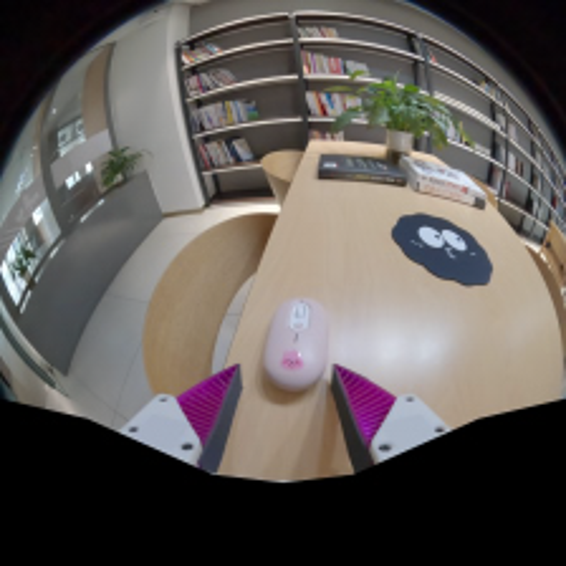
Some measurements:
The estimated width of the small white computer mouse is 5.6 centimetres.
From the camera's viewpoint, the closer of the small white computer mouse and the leafy potted plant at (400, 117) is the small white computer mouse.
The segment joining the small white computer mouse at (296, 352) and the leafy potted plant at (400, 117) has a length of 70.0 centimetres.
